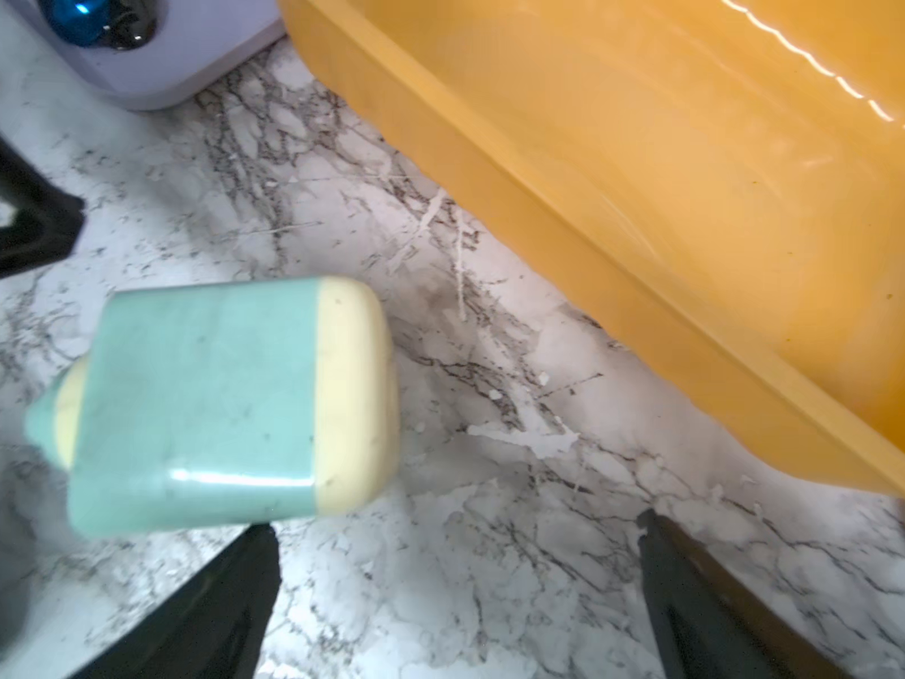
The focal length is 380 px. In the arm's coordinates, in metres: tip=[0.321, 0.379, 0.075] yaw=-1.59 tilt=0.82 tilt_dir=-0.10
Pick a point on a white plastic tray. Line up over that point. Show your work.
White plastic tray: pixel (210, 34)
Where the gripper would land: (447, 520)
Gap right in the picture: about -0.134 m
Gap up in the picture: about 0.224 m
Picture right, in the arm's axes = (cos(yaw), sin(yaw)) = (cos(-1.59), sin(-1.59)) = (-0.019, -1.000)
Picture up, in the arm's axes = (-sin(yaw), cos(yaw)) = (1.000, -0.019)
Move = gap right * picture right + gap up * picture up = -0.134 * (-0.019, -1.000) + 0.224 * (1.000, -0.019) = (0.227, 0.130) m
Goal = tip + move = (0.321, 0.379) + (0.227, 0.130) = (0.548, 0.509) m
Distance to move = sqrt(0.227^2 + 0.130^2) = 0.262 m
Lined up before the move (within 0.02 m)? 0.262 >= 0.02, so no
